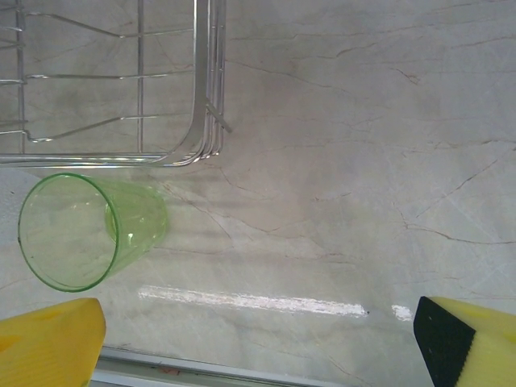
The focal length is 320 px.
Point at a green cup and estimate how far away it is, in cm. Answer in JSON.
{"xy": [85, 226], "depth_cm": 27.9}
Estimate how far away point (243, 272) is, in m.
0.25
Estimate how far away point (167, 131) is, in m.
0.26
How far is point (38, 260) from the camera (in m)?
0.20
